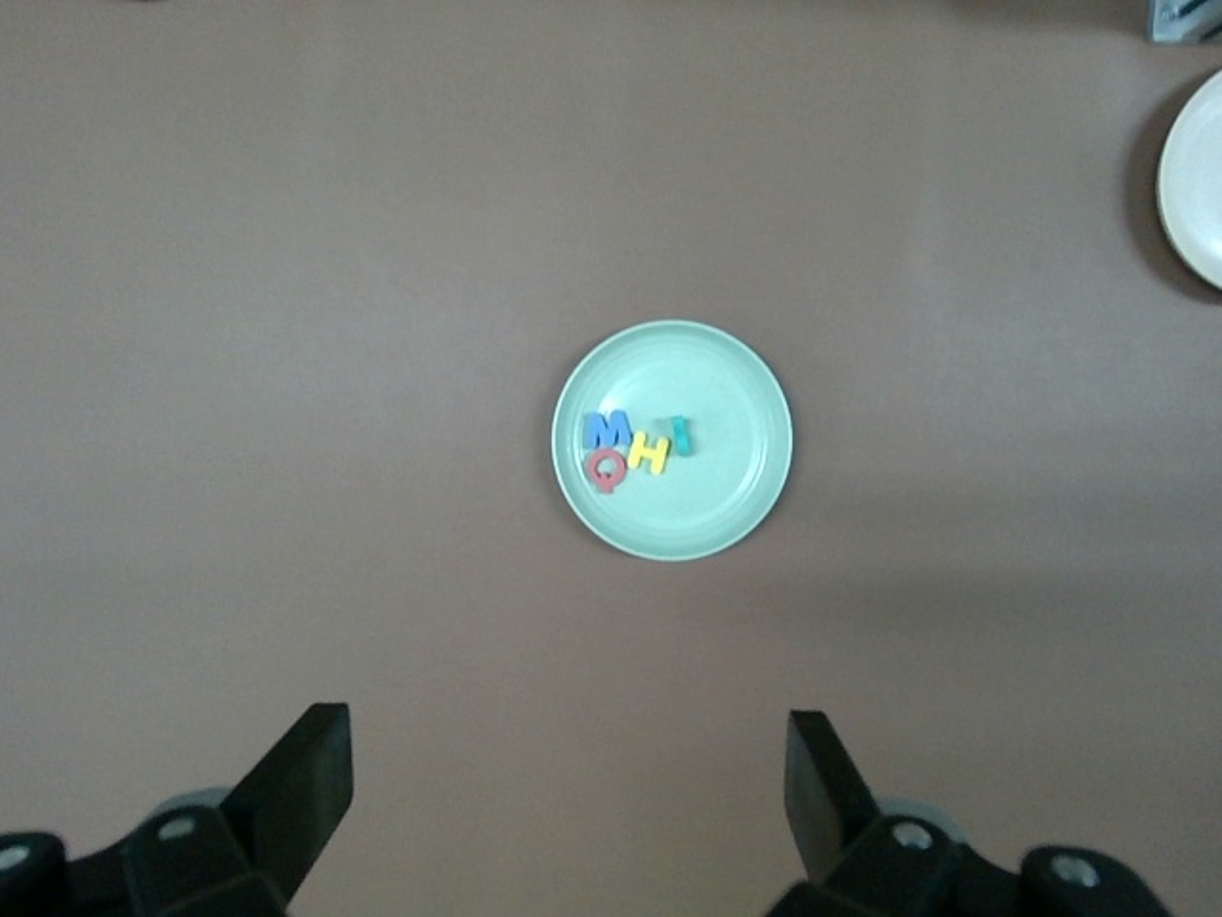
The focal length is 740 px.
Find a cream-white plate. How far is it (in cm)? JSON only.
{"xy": [1194, 182], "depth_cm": 61.2}
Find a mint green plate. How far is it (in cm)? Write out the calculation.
Position in the image: (736, 430)
Edges: (550, 440), (793, 440)
Apparent size = 793 - 550 = 243 px
Real size: about 20.3 cm
Distance from the camera = focal length * real size / apparent size = 740 * 20.3 / 243 = 61.8 cm
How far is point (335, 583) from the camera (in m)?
0.659
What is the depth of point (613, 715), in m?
0.661
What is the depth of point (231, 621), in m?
0.662
